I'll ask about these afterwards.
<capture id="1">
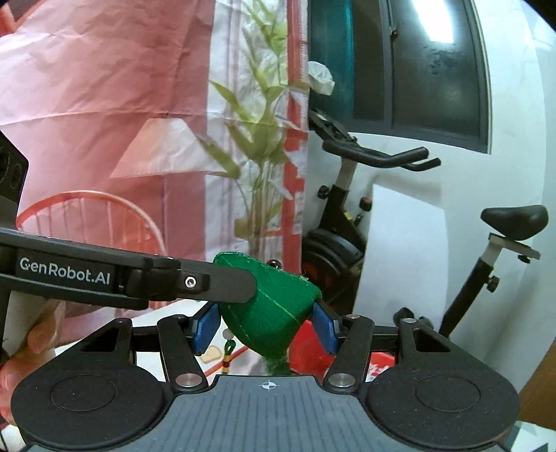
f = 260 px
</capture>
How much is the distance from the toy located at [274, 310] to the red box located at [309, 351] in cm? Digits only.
29.6
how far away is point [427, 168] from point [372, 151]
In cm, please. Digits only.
23.1
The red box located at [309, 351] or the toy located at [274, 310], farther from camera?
red box
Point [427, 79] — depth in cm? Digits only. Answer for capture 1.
86.8
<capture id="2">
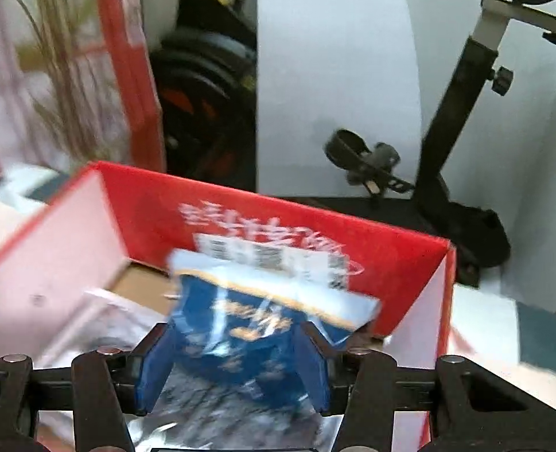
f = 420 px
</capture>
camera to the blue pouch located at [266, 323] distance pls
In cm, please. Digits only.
30.0
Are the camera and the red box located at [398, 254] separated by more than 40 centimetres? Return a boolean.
false
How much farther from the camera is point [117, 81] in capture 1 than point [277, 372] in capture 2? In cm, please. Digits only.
7.6
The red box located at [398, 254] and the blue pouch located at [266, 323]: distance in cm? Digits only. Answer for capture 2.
10.6
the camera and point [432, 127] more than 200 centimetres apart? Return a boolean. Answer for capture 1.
false
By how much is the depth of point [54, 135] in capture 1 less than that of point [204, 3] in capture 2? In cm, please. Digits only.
49.9
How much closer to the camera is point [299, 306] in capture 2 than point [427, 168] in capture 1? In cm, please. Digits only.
52.4
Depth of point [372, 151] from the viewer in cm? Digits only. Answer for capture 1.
91.4
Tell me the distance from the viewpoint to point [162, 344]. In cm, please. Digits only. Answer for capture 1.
7.3
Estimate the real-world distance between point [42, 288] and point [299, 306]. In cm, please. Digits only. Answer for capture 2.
21.0
